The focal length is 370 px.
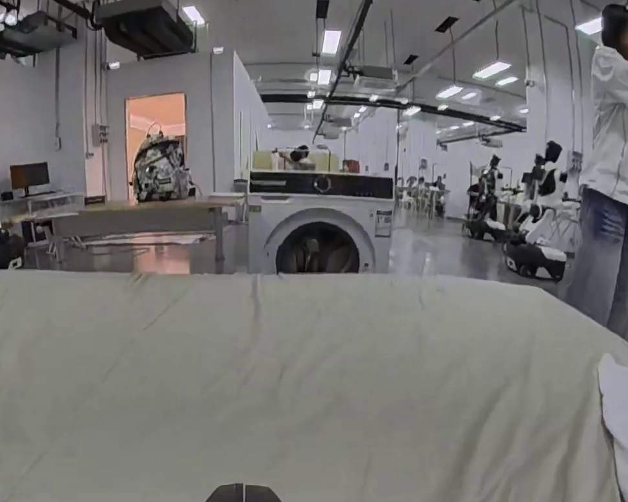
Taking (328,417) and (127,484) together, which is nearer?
(127,484)

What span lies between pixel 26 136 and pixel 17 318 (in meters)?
5.894

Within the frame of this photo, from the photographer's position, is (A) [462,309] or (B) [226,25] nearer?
(A) [462,309]

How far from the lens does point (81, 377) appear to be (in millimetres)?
399

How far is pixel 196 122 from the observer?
236.00 inches

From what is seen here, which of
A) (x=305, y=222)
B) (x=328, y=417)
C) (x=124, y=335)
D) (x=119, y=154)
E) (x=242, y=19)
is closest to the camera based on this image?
(x=328, y=417)

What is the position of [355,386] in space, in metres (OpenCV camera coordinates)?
(0.056, 0.167, 0.442)

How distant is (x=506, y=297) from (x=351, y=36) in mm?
6963

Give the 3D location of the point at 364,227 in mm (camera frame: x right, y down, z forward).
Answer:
(206, -96, 1497)

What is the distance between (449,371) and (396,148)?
7.364 metres

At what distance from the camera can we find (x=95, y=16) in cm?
411.5

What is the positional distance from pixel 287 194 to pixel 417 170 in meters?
6.446

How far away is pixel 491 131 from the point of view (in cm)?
703.1

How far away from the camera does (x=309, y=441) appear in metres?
0.338

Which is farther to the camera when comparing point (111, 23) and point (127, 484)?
point (111, 23)

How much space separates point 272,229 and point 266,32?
747.4 cm

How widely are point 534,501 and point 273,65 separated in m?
8.538

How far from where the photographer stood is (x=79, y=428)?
0.306 meters

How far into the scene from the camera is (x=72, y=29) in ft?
14.882

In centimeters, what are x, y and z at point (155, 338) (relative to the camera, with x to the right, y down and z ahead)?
(-25.0, 13.4, 53.3)

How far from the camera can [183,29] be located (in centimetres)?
527.0

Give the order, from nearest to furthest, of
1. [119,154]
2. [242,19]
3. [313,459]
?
1. [313,459]
2. [119,154]
3. [242,19]

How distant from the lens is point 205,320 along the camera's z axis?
61.9 centimetres
